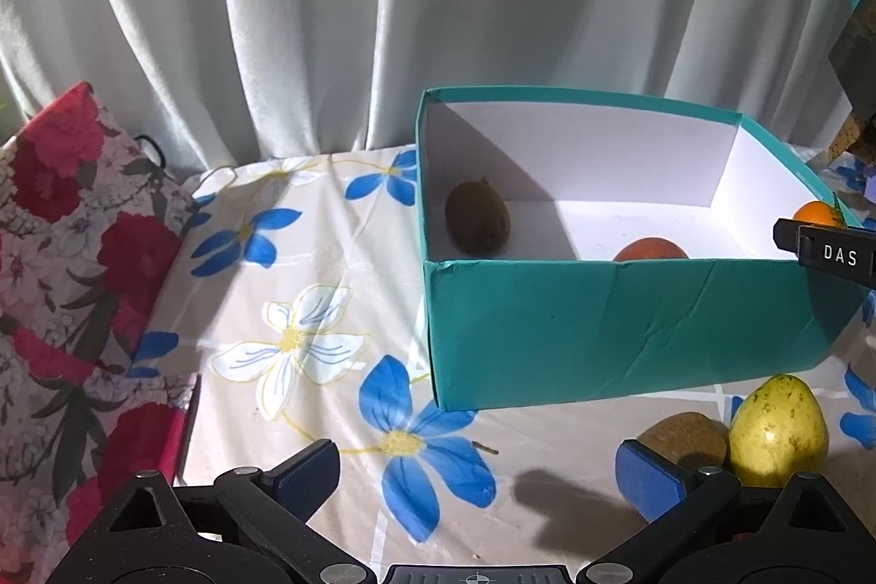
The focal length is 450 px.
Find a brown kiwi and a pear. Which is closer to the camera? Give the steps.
Brown kiwi: at (479, 223), depth ≈ 32.3 cm
Pear: at (777, 430), depth ≈ 18.7 cm
Comparison: 18.7 < 32.3
Answer: pear
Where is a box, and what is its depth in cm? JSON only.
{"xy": [590, 171], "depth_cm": 36.4}
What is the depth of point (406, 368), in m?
0.271
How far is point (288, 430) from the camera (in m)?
0.238
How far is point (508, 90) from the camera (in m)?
0.304
